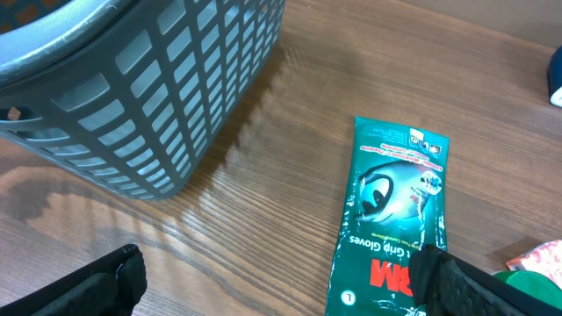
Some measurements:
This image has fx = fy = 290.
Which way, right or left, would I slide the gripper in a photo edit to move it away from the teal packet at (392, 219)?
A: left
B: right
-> A
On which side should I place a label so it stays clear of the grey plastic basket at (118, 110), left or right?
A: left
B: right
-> B
